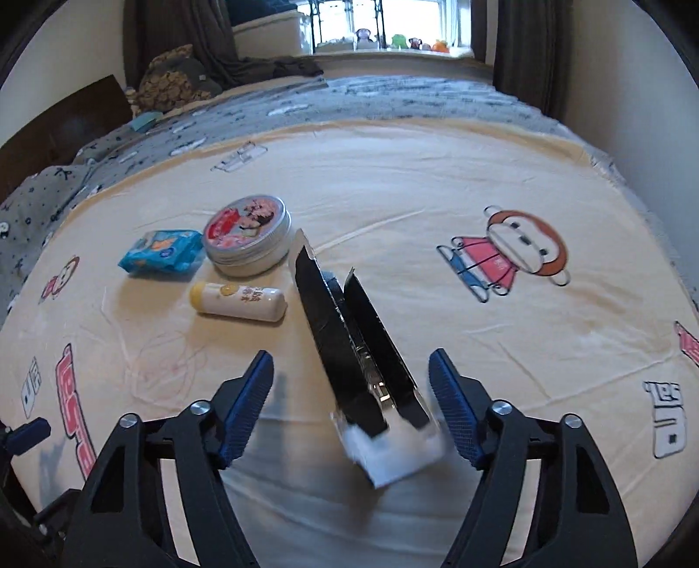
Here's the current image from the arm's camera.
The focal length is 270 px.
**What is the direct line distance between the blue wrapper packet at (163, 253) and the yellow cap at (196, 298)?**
6cm.

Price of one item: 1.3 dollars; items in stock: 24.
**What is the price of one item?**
One item costs 1.3 dollars.

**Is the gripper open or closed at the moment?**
The gripper is open.

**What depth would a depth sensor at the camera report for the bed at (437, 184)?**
24cm.

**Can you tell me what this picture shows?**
A gripper with dark fingers is over a cream cover printed with cartoon monkeys, where a round tin, a blue packet, a small tube with a yellow cap and a folded black and white object are lying.

